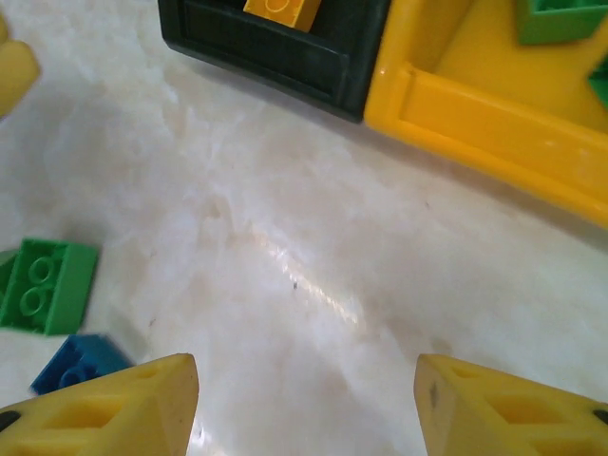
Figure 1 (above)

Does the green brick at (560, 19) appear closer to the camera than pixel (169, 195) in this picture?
Yes
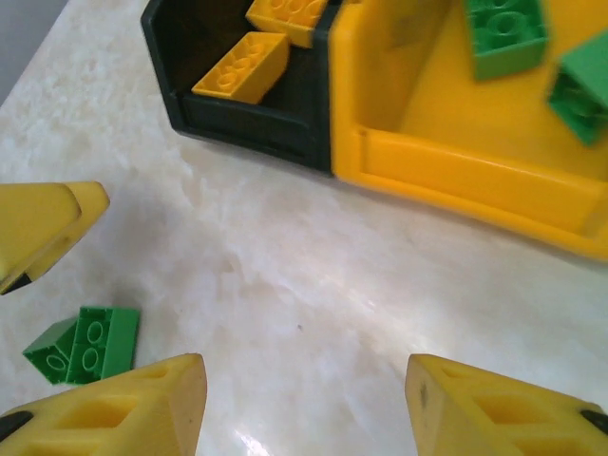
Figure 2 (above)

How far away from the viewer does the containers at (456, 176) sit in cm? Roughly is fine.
Around 15 cm
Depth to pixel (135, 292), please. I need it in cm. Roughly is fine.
Around 26 cm
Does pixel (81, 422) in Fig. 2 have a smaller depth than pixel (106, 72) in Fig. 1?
Yes
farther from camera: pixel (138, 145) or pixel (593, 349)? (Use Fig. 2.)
Pixel (138, 145)
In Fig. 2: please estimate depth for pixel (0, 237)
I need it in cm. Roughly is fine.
Around 13 cm
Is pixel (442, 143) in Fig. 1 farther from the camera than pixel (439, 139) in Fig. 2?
No
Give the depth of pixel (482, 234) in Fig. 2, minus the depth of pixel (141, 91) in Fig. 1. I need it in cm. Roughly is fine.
-5 cm
